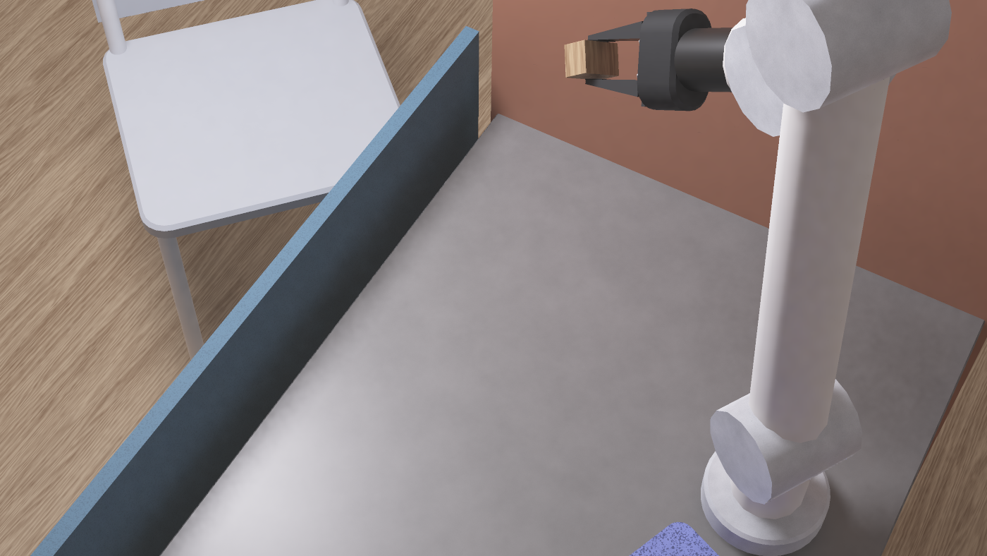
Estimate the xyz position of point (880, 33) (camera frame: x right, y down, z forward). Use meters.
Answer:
(0.289, -0.183, 1.104)

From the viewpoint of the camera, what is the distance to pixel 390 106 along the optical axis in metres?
2.376

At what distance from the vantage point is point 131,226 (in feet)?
9.207

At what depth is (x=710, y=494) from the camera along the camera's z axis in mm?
1623

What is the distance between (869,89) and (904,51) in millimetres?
44

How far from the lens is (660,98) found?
1.474 meters

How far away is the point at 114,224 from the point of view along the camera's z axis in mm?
2809

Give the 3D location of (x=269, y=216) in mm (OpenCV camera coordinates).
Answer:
(-428, -118, 2826)

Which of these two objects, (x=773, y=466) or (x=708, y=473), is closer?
(x=773, y=466)

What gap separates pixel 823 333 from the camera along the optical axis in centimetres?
136.3

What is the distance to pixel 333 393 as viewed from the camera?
5.690ft

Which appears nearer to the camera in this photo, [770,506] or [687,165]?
[770,506]

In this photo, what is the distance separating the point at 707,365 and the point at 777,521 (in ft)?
0.760

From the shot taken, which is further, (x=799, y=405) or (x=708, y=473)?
(x=708, y=473)

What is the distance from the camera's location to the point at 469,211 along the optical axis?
1.900m

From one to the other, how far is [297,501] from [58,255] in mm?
1296

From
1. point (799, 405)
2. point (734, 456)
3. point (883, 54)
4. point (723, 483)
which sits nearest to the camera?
point (883, 54)

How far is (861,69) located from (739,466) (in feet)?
1.800

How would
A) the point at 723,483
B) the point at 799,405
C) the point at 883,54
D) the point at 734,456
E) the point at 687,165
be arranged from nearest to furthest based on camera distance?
the point at 883,54
the point at 799,405
the point at 734,456
the point at 723,483
the point at 687,165

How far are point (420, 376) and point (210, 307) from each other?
3.420ft

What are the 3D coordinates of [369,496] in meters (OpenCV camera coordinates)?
(-0.139, 0.244, 1.655)

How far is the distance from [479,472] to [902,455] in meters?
0.486

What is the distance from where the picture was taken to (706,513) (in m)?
1.634
